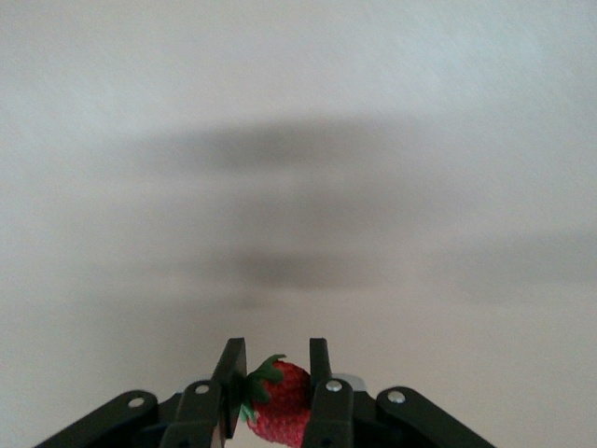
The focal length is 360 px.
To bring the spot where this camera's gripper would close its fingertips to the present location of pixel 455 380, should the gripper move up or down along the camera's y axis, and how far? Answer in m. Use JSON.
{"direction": "down", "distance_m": 0.066}

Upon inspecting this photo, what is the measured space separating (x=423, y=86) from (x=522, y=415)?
272 mm

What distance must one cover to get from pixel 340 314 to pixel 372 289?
3.4 cm

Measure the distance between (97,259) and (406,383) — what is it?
28.4 cm

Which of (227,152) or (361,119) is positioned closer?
(361,119)

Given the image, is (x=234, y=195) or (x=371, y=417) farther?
(x=234, y=195)

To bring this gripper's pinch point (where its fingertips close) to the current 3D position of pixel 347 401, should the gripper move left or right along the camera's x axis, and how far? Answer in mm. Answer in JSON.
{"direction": "right", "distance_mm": 25}

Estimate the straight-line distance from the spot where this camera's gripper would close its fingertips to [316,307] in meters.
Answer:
0.129

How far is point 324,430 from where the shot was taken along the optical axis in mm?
88

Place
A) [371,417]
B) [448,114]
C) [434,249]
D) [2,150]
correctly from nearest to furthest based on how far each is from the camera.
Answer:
[371,417], [448,114], [434,249], [2,150]

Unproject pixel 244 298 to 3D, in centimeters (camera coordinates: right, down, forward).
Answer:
(-4.6, 6.0, 29.9)

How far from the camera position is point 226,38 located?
236mm

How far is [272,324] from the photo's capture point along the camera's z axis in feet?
0.993

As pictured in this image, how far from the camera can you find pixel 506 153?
0.230 meters

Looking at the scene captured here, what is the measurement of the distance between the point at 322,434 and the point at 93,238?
287mm

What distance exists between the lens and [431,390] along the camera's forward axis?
0.298 m

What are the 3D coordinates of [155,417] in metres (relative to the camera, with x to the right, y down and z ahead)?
(-0.044, 0.058, 0.108)

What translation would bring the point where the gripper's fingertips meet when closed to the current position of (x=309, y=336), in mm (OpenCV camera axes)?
(18, 33, 136)

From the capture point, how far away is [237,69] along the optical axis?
241mm

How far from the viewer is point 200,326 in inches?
12.46

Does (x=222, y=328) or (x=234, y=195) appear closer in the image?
(x=234, y=195)

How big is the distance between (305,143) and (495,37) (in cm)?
13.0

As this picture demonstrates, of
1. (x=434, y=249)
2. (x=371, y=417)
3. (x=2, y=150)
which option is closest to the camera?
(x=371, y=417)

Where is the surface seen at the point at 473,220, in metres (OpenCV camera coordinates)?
(0.119, -0.003, 0.247)

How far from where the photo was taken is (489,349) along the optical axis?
27.7cm

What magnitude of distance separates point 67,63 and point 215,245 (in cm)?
17.0

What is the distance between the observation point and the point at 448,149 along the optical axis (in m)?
0.235
